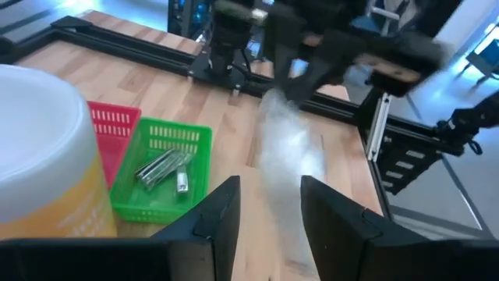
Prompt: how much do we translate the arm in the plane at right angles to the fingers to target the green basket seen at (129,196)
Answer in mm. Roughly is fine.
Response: You'd go 175 mm left and 128 mm down.

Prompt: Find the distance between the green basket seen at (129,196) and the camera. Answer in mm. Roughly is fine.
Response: About 338 mm.

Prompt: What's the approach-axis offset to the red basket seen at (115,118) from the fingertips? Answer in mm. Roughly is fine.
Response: 280 mm from the fingertips.

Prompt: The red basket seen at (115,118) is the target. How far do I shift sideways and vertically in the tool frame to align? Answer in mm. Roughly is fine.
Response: You'd move 221 mm left and 41 mm down.

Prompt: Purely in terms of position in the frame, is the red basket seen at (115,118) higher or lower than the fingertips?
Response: The red basket seen at (115,118) is higher in the frame.

